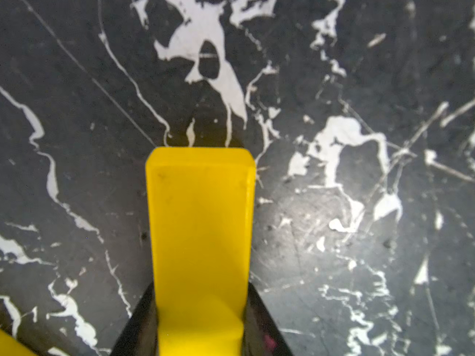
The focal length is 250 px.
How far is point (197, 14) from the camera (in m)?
0.065
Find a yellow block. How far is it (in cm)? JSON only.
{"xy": [200, 182], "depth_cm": 6.4}
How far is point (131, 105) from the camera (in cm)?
7.3
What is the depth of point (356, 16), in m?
0.064
